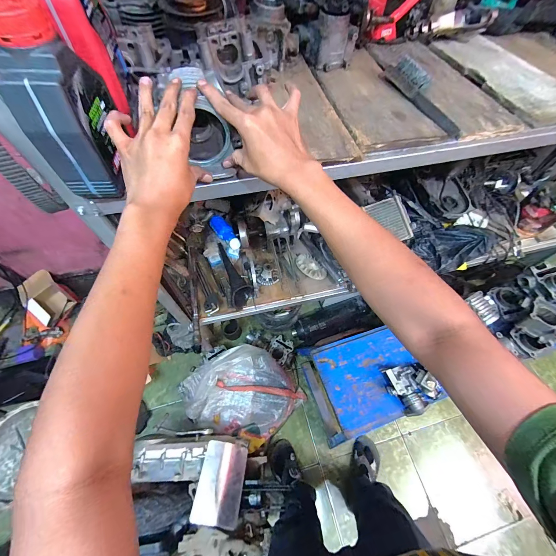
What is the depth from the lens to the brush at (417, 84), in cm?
54.3
